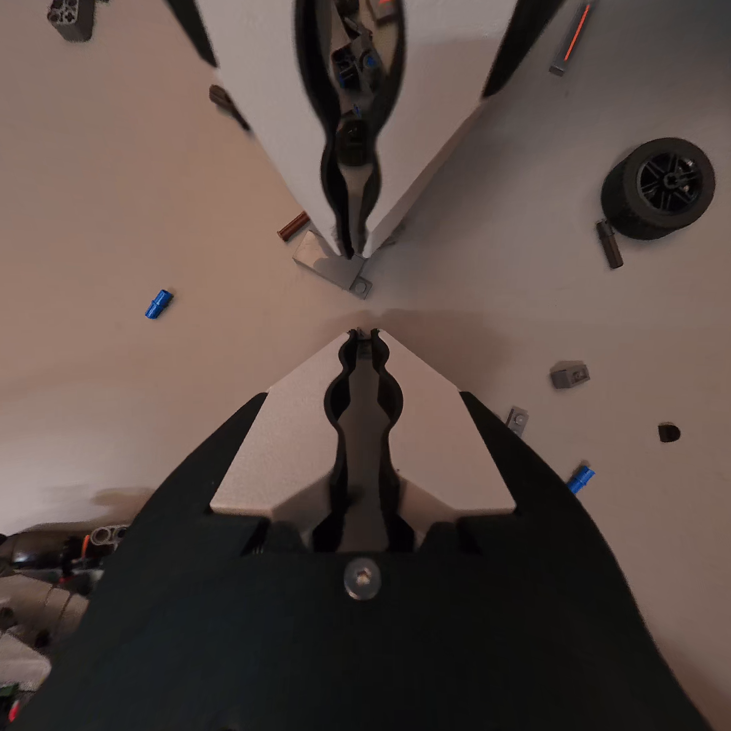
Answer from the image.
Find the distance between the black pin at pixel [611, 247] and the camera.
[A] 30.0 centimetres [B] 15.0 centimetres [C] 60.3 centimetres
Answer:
[B] 15.0 centimetres
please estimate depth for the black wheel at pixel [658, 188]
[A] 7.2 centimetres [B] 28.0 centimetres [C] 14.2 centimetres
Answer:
[C] 14.2 centimetres
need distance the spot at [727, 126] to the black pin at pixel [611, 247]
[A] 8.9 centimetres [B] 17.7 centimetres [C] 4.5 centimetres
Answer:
[A] 8.9 centimetres
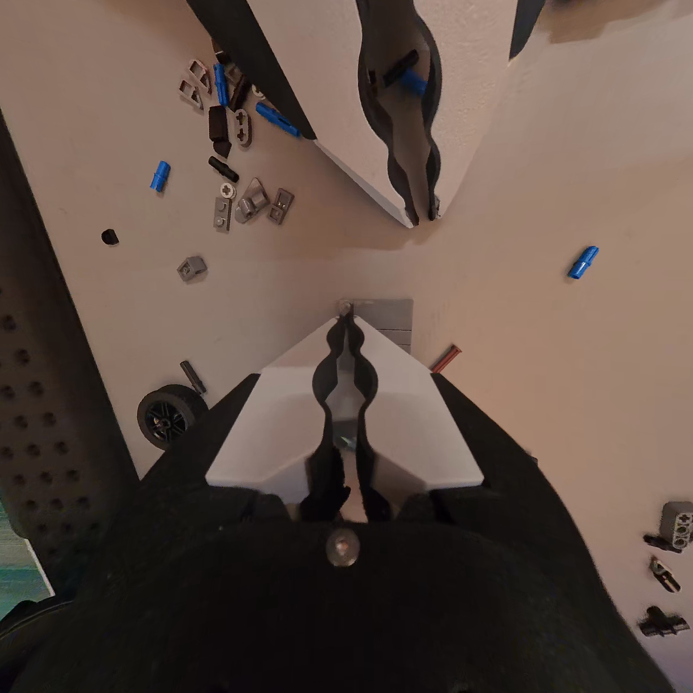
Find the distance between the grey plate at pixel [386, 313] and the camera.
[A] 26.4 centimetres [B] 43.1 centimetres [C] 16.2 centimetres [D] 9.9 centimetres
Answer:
[C] 16.2 centimetres
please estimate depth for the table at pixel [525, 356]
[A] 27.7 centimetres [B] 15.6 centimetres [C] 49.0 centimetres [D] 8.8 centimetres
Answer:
[B] 15.6 centimetres
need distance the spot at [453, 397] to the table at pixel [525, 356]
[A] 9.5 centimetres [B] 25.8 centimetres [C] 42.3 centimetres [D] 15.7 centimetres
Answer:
[A] 9.5 centimetres
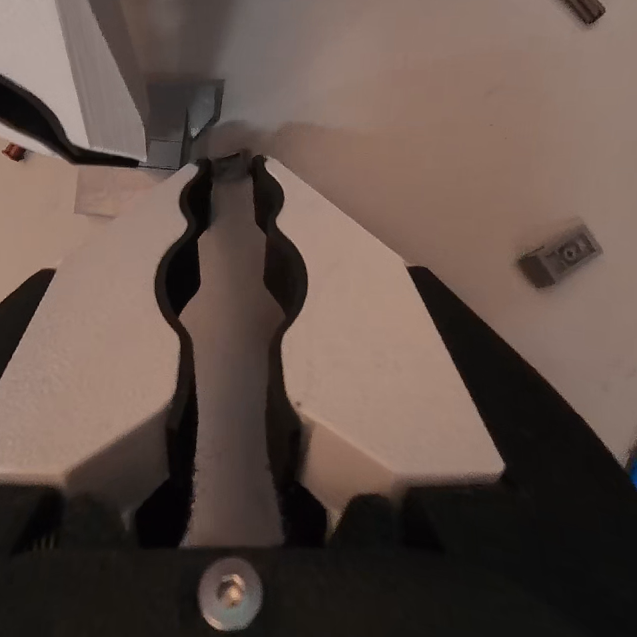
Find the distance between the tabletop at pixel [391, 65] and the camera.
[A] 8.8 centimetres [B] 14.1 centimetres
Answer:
[B] 14.1 centimetres
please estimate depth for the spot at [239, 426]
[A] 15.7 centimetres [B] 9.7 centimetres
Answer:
[A] 15.7 centimetres
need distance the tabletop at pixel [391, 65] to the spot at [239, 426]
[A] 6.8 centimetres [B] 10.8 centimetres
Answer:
[B] 10.8 centimetres
